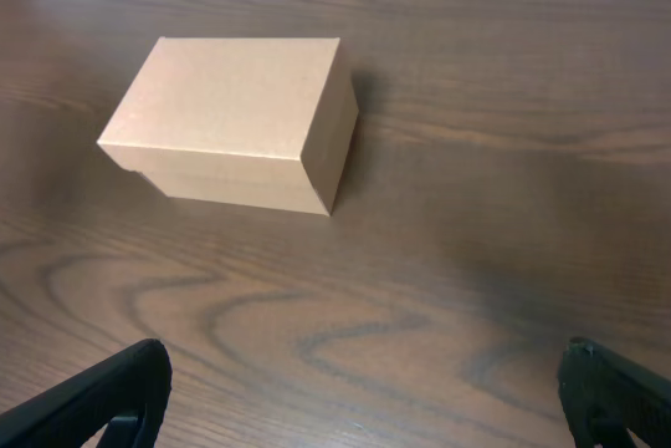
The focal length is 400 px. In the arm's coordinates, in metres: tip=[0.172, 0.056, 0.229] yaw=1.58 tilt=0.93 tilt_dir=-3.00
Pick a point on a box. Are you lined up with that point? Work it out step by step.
Box: pixel (230, 126)
Where the gripper would land if lowered straight down: (419, 417)
Offset right in the picture ≈ -0.134 m
Offset up in the picture ≈ 0.211 m
Picture right, in the arm's axes = (cos(yaw), sin(yaw)) = (cos(1.58), sin(1.58)) = (-0.009, 1.000)
Picture up, in the arm's axes = (-sin(yaw), cos(yaw)) = (-1.000, -0.009)
Move = offset right × picture right + offset up × picture up = -0.134 × (-0.009, 1.000) + 0.211 × (-1.000, -0.009) = (-0.210, -0.136) m
New position = tip + move = (0.172, 0.056) + (-0.210, -0.136) = (-0.038, -0.080) m
Length of the move = √((-0.210)² + (-0.136)²) = 0.250 m
Lined up (within 0.02 m)? 0.250 ≥ 0.02, so no
